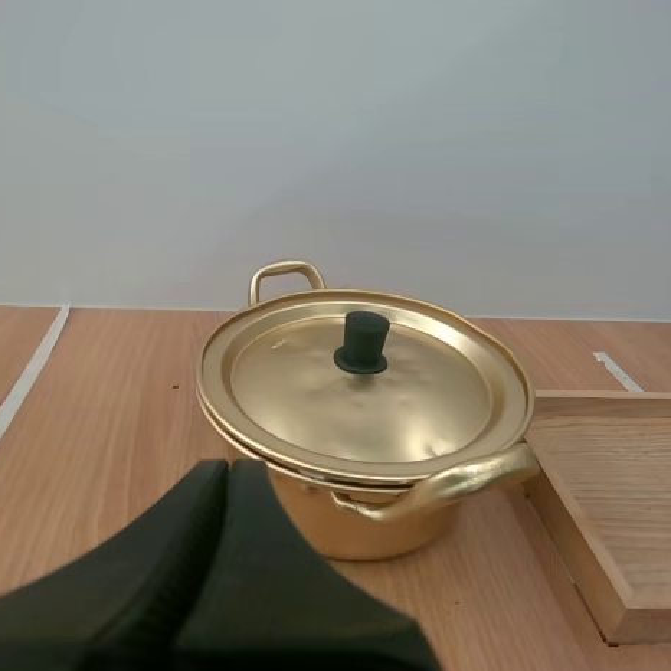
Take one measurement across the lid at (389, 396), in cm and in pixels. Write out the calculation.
Physical span ≈ 16.5 cm
Edges: (211, 337), (518, 439)
Apparent span = √((518 - 211)² + (439 - 337)²) = 324 px
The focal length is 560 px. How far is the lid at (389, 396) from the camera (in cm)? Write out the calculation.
Depth = focal length · physical span / apparent span = 560 · 16.5 / 324 = 28.5 cm
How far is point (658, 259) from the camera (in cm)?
49.1
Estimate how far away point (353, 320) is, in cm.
27.6
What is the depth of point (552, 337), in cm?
48.5
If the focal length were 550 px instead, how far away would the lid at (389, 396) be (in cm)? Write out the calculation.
Depth = focal length · physical span / apparent span = 550 · 16.5 / 324 = 28.0 cm
